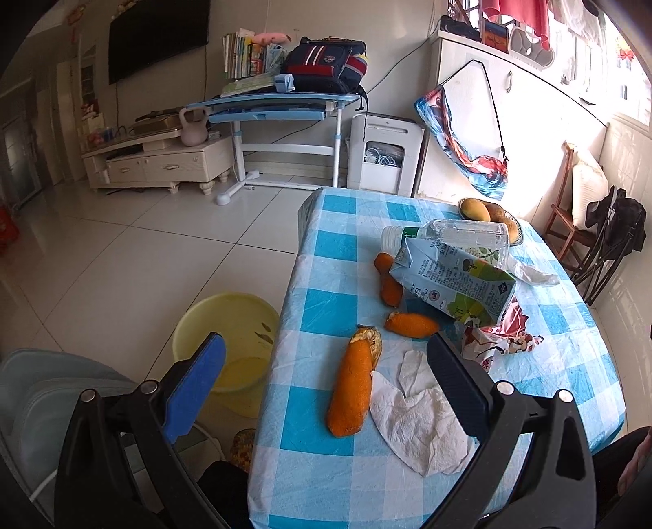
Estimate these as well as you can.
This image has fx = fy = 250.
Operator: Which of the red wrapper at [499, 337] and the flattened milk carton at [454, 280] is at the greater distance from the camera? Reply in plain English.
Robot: The flattened milk carton is deeper.
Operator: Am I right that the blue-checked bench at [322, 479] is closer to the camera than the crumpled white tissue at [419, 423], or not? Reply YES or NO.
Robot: YES.
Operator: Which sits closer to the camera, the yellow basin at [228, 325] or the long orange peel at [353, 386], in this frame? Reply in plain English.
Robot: That would be the long orange peel.
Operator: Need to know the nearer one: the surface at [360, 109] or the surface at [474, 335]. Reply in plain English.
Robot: The surface at [474, 335] is closer to the camera.
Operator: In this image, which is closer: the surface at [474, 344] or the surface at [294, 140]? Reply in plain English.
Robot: Should be the surface at [474, 344].
